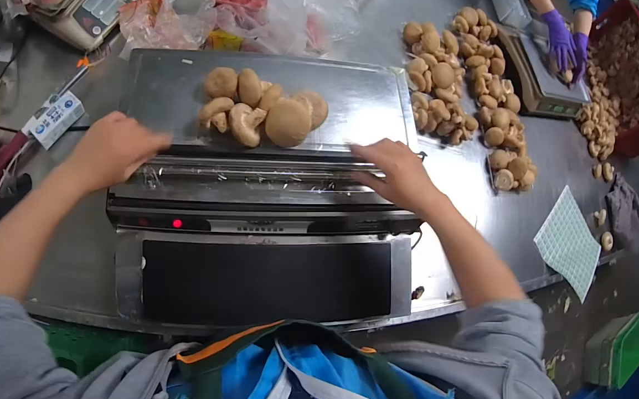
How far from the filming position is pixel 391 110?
560 mm

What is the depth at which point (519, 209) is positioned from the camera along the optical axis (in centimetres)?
82.0

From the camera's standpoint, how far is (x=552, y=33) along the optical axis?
2.675 feet

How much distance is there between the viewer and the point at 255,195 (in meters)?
0.47

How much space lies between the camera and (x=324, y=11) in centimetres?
67.5

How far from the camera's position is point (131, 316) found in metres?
0.45

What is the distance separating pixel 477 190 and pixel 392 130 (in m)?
0.37

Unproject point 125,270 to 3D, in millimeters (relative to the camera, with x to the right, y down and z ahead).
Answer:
(-284, 114, 441)

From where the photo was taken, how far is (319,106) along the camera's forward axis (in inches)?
18.49

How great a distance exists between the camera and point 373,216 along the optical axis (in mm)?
533

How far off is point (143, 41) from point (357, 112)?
18.34 inches

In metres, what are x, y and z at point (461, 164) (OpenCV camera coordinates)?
(0.354, -0.078, 0.794)

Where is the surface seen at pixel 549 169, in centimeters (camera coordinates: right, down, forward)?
(74.7, -7.3, 91.7)

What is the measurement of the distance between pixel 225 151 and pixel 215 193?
0.06 meters

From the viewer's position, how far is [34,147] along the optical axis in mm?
539
